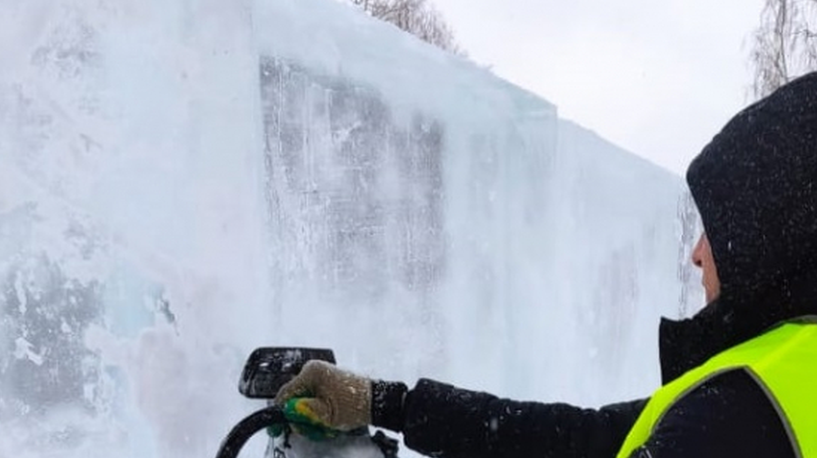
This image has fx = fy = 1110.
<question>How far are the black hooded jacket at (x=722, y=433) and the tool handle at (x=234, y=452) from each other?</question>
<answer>around 0.61 m</answer>
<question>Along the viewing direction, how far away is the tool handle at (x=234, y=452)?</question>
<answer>around 1.37 m</answer>
